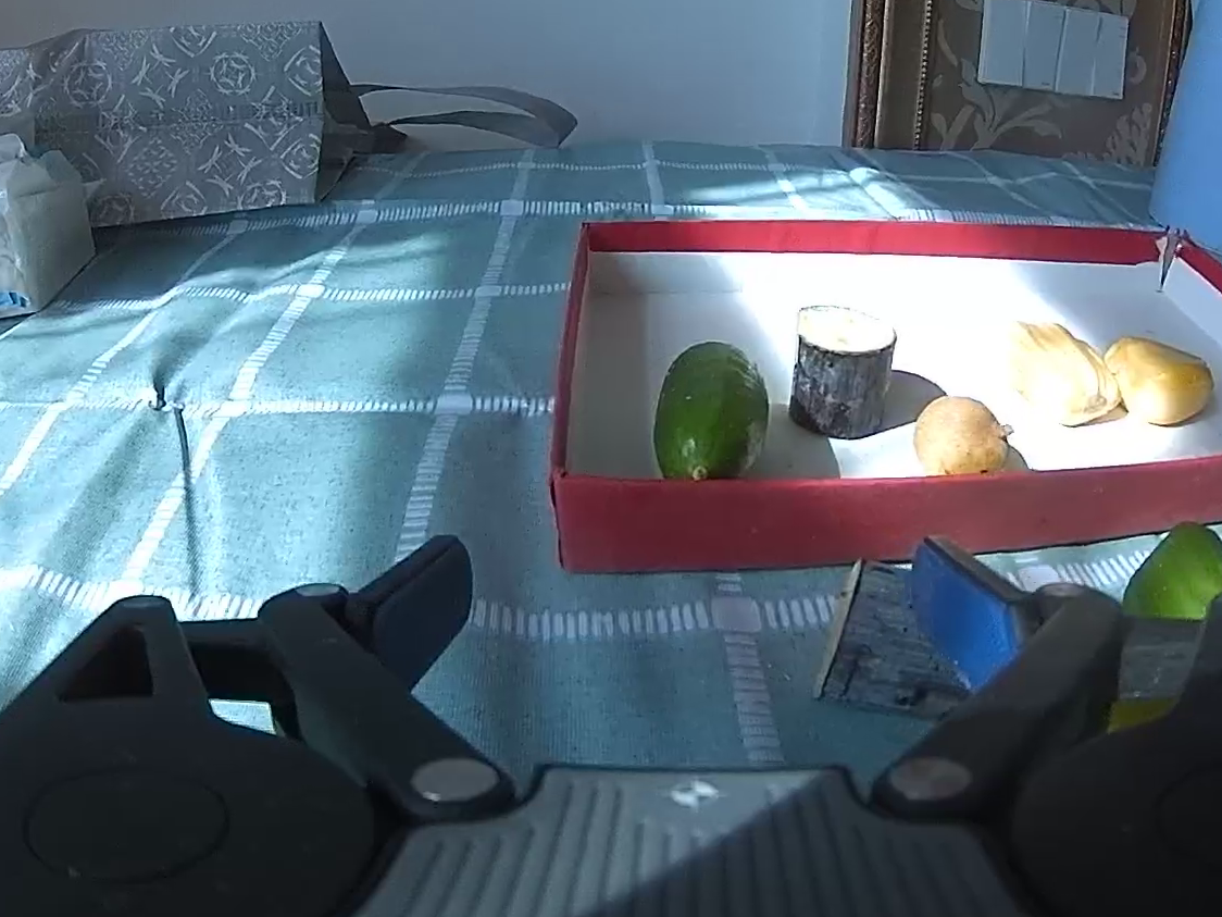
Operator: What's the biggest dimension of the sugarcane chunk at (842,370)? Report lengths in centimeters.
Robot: Roughly 4.6 cm at its longest.
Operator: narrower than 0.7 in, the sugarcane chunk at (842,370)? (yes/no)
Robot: No.
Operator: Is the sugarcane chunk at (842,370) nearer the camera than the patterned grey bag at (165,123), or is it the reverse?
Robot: The closer one is the sugarcane chunk.
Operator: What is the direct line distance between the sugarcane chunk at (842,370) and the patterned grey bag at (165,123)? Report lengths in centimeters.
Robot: 44.8 cm
